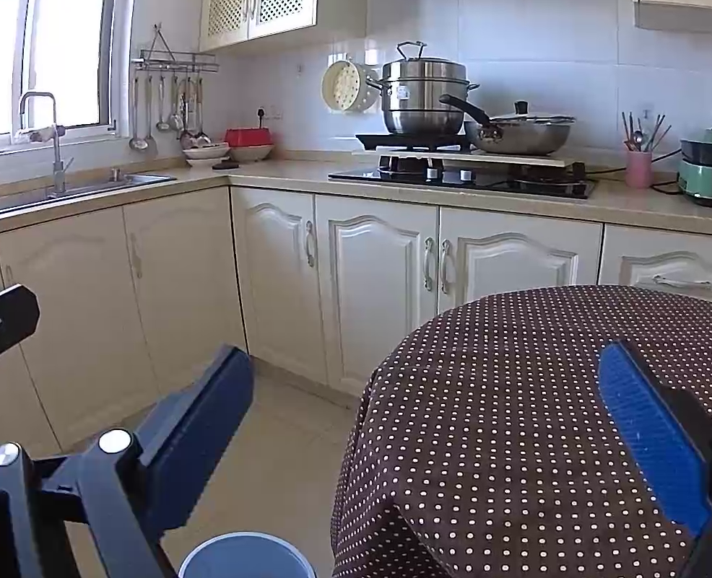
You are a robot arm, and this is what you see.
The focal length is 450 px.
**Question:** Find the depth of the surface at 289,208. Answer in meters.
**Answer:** Around 1.40 meters.

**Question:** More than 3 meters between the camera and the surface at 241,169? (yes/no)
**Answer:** No.

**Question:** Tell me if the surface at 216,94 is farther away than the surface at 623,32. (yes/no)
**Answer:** Yes.

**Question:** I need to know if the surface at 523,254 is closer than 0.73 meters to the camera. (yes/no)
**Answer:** No.

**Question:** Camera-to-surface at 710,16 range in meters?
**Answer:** Around 0.76 meters.

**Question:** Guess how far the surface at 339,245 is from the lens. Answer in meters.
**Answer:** Around 1.32 meters.

